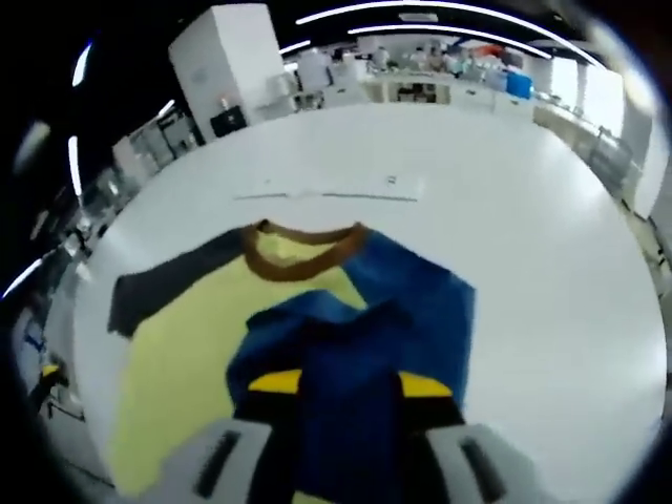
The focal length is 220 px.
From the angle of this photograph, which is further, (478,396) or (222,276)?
(222,276)

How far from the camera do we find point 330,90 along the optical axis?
159.6 cm

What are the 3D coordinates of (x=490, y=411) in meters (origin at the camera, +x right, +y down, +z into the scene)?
(0.092, 0.089, 0.095)

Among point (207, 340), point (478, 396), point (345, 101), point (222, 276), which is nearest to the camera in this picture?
point (478, 396)

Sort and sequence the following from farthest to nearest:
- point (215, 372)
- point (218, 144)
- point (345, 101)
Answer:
1. point (345, 101)
2. point (218, 144)
3. point (215, 372)

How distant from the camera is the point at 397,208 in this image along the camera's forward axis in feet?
0.736

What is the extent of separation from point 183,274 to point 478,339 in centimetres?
32.0

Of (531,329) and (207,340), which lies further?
(207,340)

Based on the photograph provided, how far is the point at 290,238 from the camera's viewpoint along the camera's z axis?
218 millimetres

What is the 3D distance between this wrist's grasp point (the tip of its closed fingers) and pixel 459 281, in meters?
0.092

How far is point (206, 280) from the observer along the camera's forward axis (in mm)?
208

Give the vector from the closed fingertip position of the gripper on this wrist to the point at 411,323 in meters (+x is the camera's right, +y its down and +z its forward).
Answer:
(0.030, -0.021, 0.006)

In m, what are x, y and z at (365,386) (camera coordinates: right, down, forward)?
(0.010, 0.059, 0.100)

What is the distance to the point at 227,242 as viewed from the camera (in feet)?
0.799

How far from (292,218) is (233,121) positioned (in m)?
2.532

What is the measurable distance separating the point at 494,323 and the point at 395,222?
13.2 cm

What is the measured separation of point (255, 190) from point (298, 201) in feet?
0.352

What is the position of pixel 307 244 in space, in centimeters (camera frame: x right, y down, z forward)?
(-3.7, -2.4, 20.9)

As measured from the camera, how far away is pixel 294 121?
1.995 feet

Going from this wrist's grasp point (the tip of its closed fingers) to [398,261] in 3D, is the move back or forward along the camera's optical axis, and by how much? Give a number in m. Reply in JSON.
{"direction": "forward", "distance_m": 0.046}

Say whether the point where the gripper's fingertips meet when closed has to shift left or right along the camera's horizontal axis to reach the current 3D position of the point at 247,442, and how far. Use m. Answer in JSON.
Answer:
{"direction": "left", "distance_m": 0.043}

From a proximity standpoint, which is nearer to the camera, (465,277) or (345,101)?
(465,277)

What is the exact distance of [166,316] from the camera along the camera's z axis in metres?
0.180

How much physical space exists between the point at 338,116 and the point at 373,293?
1.957 ft

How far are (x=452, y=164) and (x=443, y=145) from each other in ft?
0.248

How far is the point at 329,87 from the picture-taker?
157.3 centimetres

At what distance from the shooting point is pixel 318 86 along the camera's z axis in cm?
158.4
